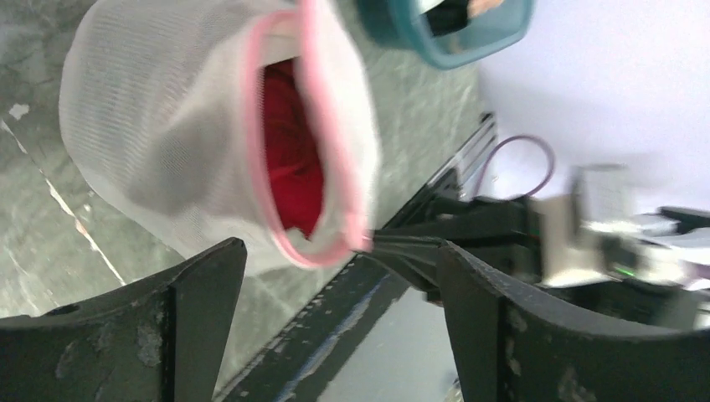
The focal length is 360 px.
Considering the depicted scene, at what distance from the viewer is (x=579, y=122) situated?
0.610 meters

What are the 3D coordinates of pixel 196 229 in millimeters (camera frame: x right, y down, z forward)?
(-74, 12, 168)

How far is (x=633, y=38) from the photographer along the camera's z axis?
50.9 cm

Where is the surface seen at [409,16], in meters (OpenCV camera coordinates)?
(0.047, -0.158, 0.304)

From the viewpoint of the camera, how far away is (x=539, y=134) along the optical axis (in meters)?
0.665

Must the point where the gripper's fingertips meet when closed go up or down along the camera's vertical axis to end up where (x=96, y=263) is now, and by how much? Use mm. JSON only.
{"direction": "down", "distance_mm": 20}

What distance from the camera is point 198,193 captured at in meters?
0.156

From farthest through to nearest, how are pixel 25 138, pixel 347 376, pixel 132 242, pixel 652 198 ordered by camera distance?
pixel 652 198 > pixel 347 376 > pixel 132 242 > pixel 25 138

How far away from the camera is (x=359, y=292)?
1.469ft

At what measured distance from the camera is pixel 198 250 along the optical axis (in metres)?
0.175

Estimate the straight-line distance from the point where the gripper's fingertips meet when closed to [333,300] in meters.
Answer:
0.280

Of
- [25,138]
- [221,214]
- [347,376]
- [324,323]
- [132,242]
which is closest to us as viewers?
[221,214]

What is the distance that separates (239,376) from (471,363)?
0.284 metres

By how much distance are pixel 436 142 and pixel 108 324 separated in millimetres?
521

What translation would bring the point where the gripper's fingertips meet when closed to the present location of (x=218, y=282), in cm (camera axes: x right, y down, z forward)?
(-4.0, 0.9, -2.8)

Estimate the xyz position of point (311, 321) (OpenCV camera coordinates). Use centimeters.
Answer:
(-4.6, 12.7, 38.9)

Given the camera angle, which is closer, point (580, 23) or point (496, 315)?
point (496, 315)

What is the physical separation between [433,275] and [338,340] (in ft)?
0.673

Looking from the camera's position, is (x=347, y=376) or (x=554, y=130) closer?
(x=347, y=376)

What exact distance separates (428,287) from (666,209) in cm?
43.4

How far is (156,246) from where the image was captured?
25.2cm

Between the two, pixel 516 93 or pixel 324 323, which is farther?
pixel 516 93

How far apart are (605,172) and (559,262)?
0.202ft

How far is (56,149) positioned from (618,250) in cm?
31.1

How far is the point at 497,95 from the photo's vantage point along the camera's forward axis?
2.203 ft

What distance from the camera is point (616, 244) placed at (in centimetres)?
18.8

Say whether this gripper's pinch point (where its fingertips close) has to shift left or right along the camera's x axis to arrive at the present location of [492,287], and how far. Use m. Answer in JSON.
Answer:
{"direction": "right", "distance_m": 0.042}
